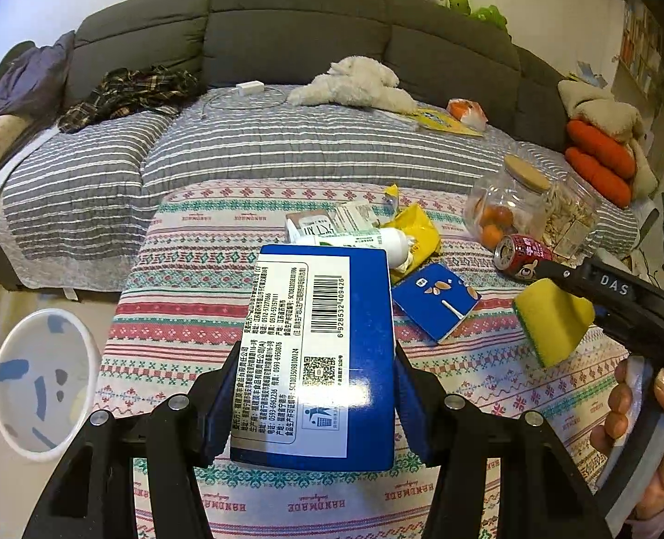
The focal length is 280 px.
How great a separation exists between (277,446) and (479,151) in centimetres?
61.8

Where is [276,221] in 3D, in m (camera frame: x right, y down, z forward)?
(-0.069, -0.060, 0.348)

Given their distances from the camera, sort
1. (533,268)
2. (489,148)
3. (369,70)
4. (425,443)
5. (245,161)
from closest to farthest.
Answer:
(425,443) → (533,268) → (245,161) → (489,148) → (369,70)

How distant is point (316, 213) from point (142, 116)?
0.527 meters

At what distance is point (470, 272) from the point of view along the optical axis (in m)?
0.336

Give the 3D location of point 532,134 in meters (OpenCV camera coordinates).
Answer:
(0.838, -0.563, 0.865)

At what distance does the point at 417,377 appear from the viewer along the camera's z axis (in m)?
0.090

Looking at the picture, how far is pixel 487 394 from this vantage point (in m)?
0.226

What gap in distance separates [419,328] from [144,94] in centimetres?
76.1

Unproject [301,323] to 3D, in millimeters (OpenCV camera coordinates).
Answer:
(-12, 21, 111)

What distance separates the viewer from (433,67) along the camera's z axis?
739mm

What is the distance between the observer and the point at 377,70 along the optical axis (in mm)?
604

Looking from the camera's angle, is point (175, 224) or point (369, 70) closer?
point (175, 224)

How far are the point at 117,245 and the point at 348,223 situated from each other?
1.447ft

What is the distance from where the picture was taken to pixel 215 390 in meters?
0.080

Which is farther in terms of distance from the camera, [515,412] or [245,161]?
[245,161]

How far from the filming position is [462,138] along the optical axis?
20.78 inches

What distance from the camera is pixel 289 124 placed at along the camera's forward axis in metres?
0.440

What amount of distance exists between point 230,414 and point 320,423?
1.27 inches

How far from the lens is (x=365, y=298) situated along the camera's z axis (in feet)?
0.389

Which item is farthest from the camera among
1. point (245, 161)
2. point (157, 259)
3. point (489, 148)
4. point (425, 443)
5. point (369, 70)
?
point (369, 70)

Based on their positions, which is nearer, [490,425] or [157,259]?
[490,425]

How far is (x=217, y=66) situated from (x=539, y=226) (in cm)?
90.1
